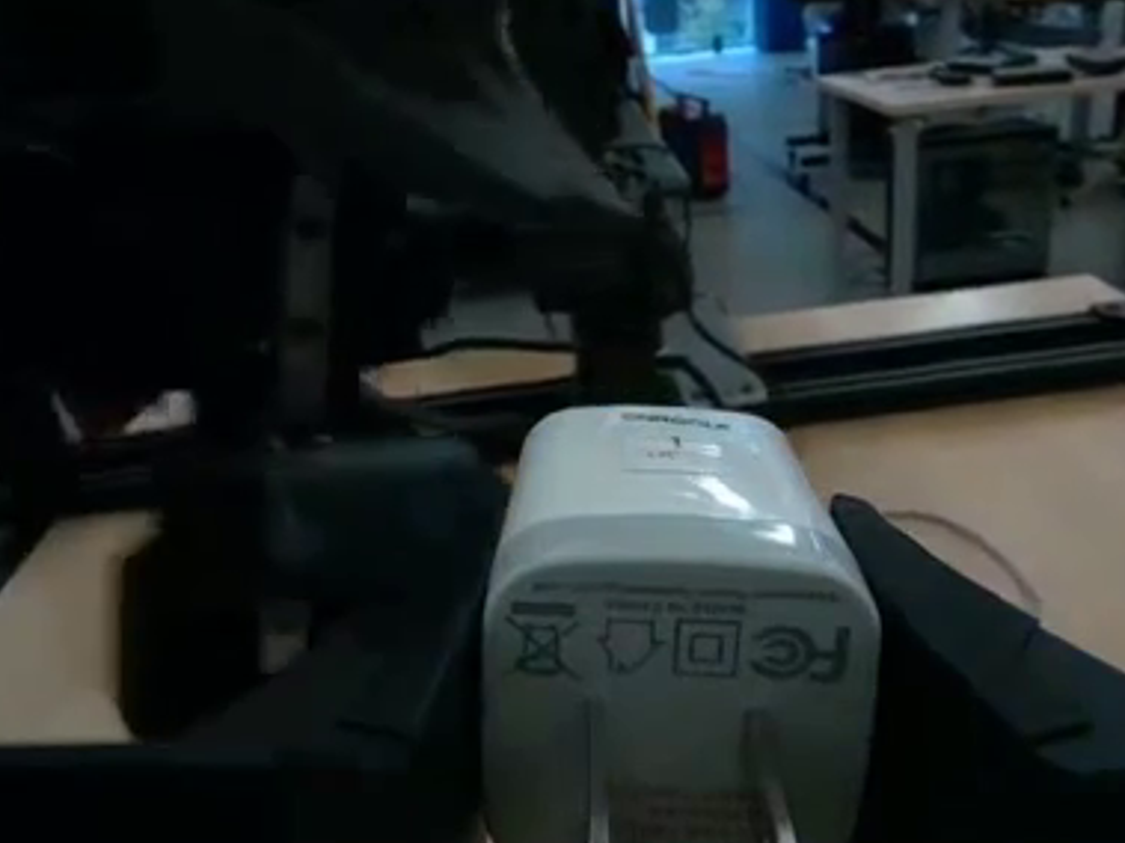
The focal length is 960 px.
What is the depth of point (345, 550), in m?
0.16
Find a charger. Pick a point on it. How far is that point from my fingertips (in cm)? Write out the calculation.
Where the fingertips would meet: pixel (652, 542), depth ~ 10.9 cm
Charger: pixel (675, 621), depth ~ 7.4 cm
Forward = object depth - fingertip depth = 7.4 - 10.9 = -3.5 cm
Right of the fingertips ~ -0.2 cm
Down from the fingertips ~ 0.0 cm
Total distance = sqrt(forward**2 + right**2 + down**2) = sqrt((-3.5)**2 + (-0.2)**2 + 0.0**2) = 3.5 cm
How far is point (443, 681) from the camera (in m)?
0.07
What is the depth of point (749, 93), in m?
4.73
